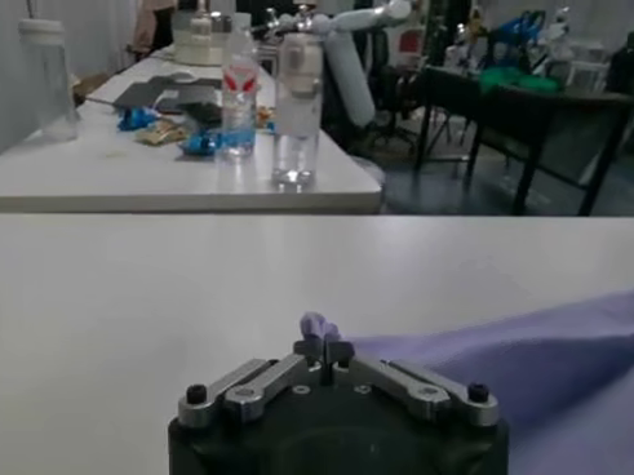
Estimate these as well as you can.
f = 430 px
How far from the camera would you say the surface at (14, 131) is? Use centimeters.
Estimated at 218.8 cm.
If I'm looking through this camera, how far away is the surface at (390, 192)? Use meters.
Depth: 2.931 m.
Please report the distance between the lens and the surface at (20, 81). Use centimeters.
Looks like 225.8 cm.
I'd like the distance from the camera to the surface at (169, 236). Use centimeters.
It's roughly 46.2 cm from the lens.
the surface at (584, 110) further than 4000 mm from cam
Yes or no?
No.
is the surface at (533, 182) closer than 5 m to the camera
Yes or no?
Yes.
